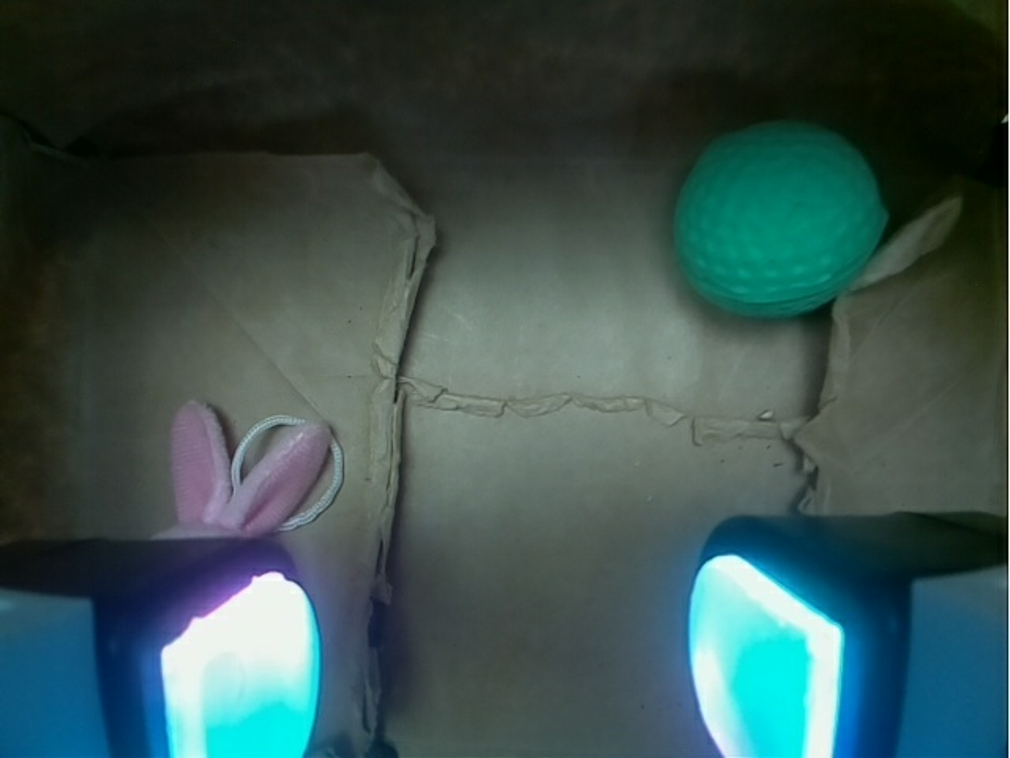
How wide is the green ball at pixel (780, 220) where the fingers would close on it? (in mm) 38 millimeters
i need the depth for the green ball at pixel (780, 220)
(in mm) 93 millimeters
